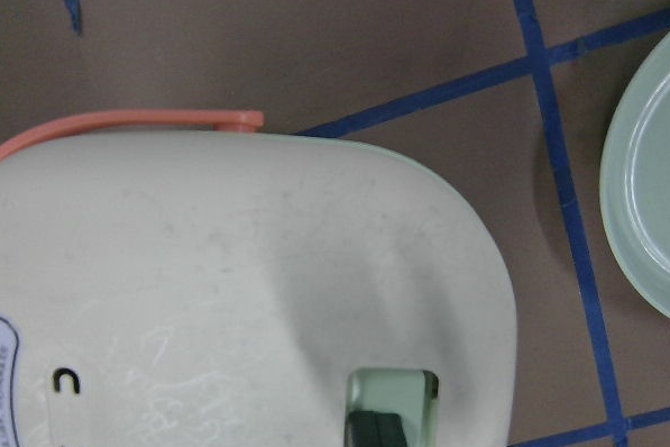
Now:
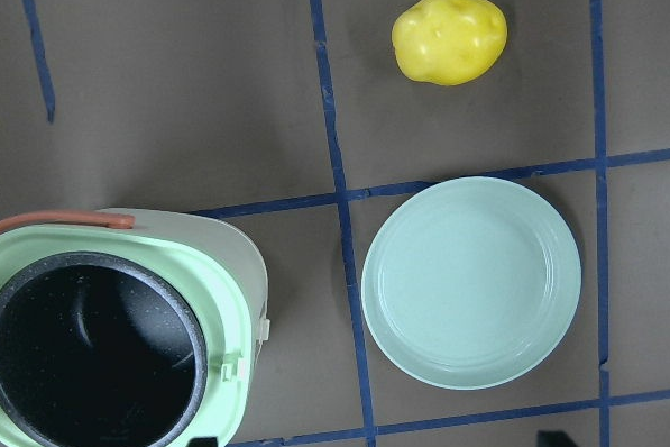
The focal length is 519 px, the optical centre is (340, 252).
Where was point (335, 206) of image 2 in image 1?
[529, 78]
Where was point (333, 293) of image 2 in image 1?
[540, 222]
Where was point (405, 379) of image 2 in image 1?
[668, 339]
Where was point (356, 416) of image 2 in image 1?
[594, 405]
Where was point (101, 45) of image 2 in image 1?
out of view
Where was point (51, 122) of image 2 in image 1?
[78, 31]
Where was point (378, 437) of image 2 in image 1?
[632, 433]
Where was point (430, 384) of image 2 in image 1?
out of view
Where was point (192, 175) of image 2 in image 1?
[297, 73]
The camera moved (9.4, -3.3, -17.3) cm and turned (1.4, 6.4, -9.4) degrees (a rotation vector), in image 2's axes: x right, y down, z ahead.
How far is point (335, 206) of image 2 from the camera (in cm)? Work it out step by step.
Same point in image 1: (529, 78)
Lens distortion: small
Without the rotation = (529, 78) rotated by (-1.4, -6.4, 9.4) degrees = (488, 125)
Shift in x = 488 - 335 = 153 px
Pixels from centre = 488 - 340 = 148 px
Depth = (focal length * move right - pixels from centre * move ahead) / shift = (519 * 9.4 - 148 * (-17.3)) / 153 = (4878.6 - (-2560.4)) / 153 = 7439 / 153 = 48.6 cm
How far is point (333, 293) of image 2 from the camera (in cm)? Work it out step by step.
Same point in image 1: (540, 222)
Lens distortion: small
Without the rotation = (540, 222) rotated by (-1.4, -6.4, 9.4) degrees = (477, 263)
Shift in x = 477 - 333 = 144 px
Pixels from centre = 477 - 340 = 137 px
Depth = (focal length * move right - pixels from centre * move ahead) / shift = (519 * 9.4 - 137 * (-17.3)) / 144 = (4878.6 - (-2370.1)) / 144 = 7248.7 / 144 = 50.3 cm
